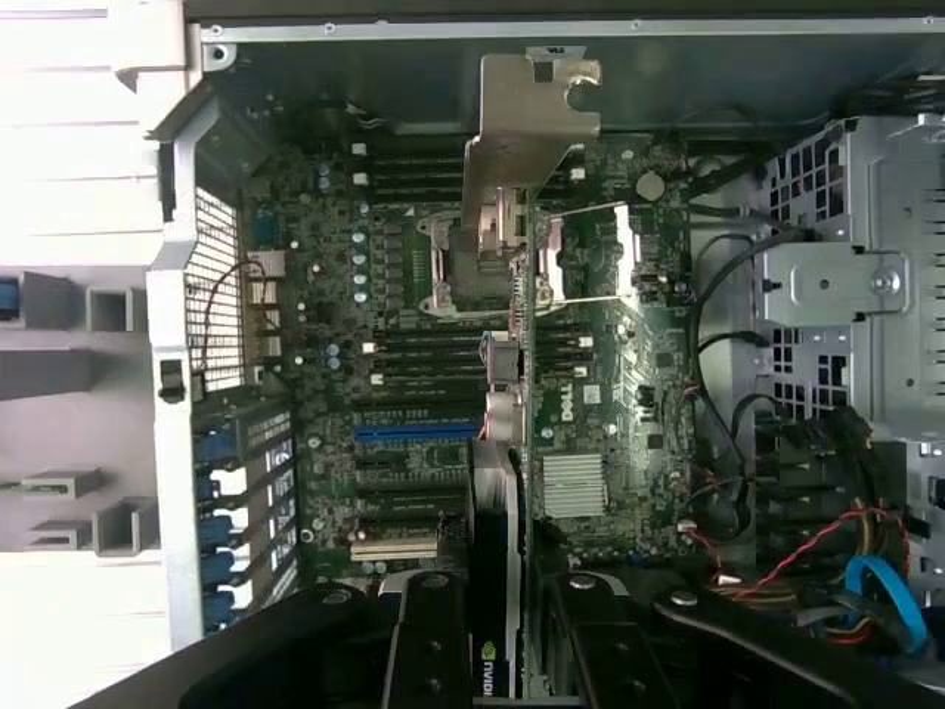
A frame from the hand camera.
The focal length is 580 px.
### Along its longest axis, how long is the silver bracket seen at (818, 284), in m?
Somewhere around 0.086 meters.

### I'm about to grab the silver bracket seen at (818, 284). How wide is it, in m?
It measures about 0.048 meters.

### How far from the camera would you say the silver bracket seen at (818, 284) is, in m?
It's 0.337 meters away.

